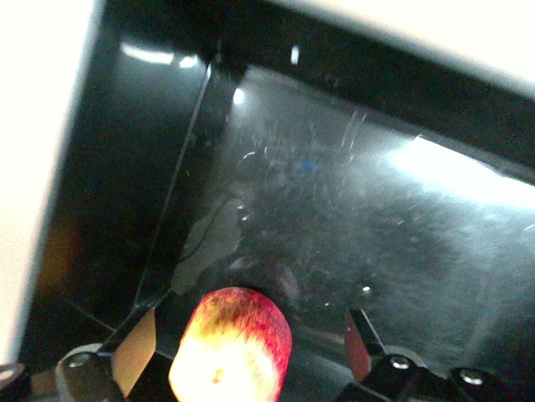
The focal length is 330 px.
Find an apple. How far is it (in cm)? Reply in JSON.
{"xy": [232, 355], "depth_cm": 16.3}
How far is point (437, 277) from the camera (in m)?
0.202
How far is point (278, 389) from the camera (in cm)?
16.7
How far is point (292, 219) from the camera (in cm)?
21.2
